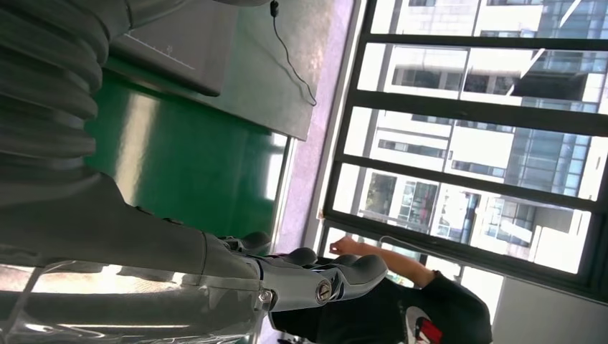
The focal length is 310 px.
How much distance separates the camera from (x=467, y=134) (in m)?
2.468

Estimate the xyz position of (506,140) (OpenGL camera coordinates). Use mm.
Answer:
(1564, 270, -2355)

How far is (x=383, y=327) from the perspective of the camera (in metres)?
0.939

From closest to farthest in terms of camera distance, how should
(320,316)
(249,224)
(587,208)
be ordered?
(249,224) < (320,316) < (587,208)

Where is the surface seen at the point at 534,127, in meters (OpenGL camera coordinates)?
(1.727, 0.358, -2.281)

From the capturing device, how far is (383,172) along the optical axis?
270.2 cm

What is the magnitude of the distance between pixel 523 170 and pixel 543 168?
0.425ft

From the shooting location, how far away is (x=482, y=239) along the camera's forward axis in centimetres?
232.3

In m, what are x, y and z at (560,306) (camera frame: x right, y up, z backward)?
(1.679, -0.853, -1.996)

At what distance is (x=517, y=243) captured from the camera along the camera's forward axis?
222.5 centimetres

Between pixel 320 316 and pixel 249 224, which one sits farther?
pixel 320 316

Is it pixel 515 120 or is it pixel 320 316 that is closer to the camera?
pixel 320 316

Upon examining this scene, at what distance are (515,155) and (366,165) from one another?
44.72 inches

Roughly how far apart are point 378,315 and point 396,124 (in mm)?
2039

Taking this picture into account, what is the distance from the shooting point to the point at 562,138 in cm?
221.3

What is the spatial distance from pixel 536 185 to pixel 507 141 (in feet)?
1.244

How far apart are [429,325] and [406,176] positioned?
71.30 inches

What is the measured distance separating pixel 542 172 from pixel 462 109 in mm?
735

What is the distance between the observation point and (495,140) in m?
2.384

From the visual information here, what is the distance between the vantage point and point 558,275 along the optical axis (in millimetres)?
2061

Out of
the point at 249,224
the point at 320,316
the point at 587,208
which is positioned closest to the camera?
the point at 249,224

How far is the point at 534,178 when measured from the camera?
2.253 m
